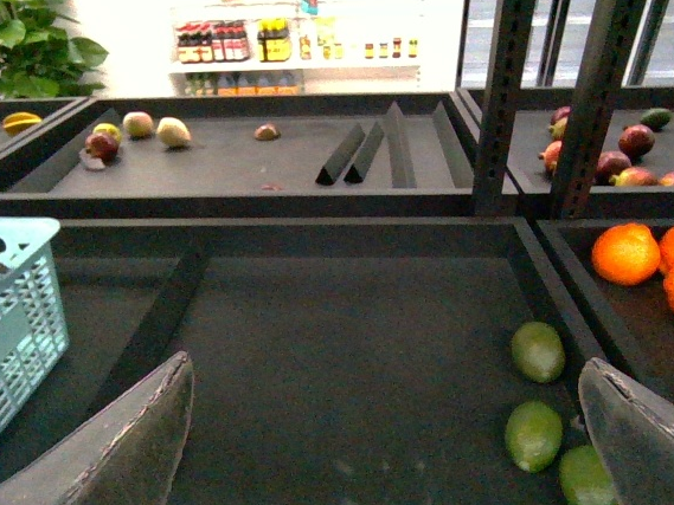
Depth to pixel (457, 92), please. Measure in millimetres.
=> Maybe 1480 mm.
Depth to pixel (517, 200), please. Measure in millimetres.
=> Maybe 889 mm.
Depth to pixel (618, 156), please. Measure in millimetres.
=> Maybe 1035 mm.
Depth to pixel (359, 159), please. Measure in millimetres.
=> Maybe 1190 mm.
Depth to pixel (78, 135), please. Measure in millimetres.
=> Maybe 1408 mm.
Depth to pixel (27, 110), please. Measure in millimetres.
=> Maybe 1598 mm.
